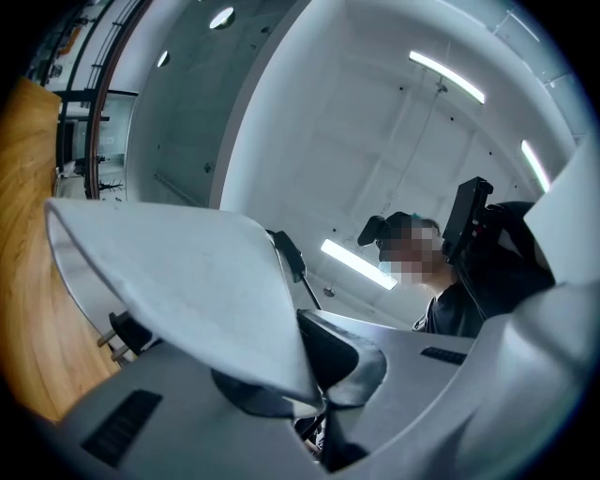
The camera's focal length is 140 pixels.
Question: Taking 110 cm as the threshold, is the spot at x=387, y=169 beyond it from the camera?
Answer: Yes

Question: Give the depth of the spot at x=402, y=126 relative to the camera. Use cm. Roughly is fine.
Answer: 156

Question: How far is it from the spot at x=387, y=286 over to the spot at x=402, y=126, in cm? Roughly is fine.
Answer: 246

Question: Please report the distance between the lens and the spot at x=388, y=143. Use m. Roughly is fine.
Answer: 1.75

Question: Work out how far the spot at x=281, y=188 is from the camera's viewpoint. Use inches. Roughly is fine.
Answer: 94

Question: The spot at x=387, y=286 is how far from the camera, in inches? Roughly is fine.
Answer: 65

